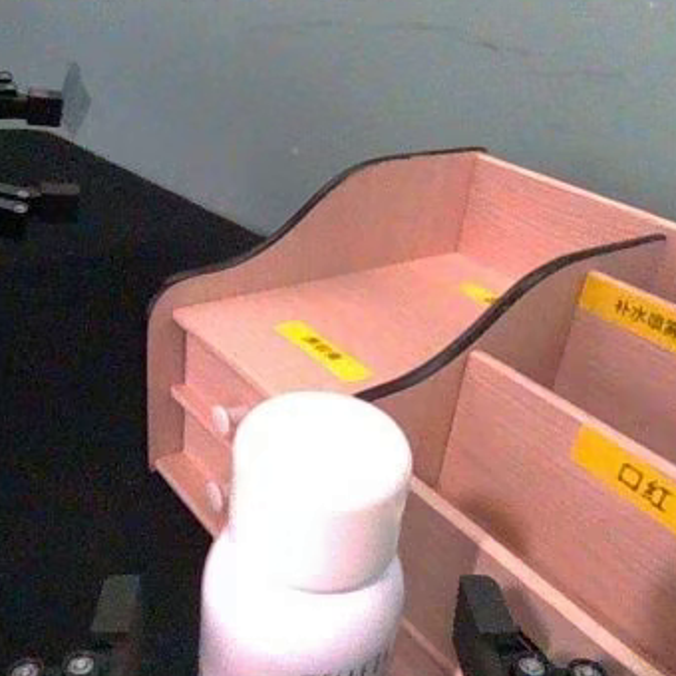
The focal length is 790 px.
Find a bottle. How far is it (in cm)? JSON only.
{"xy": [301, 579], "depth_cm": 14.9}
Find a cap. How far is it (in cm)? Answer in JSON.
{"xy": [319, 456], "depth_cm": 14.8}
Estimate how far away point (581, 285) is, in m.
0.30
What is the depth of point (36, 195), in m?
0.36
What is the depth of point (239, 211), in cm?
67.1
